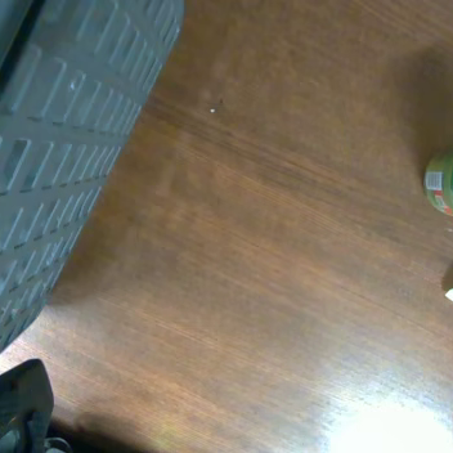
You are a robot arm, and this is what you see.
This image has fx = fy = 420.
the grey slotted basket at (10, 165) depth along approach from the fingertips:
0.099 m.
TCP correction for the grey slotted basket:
Left: 0.105 m; up: 0.021 m.
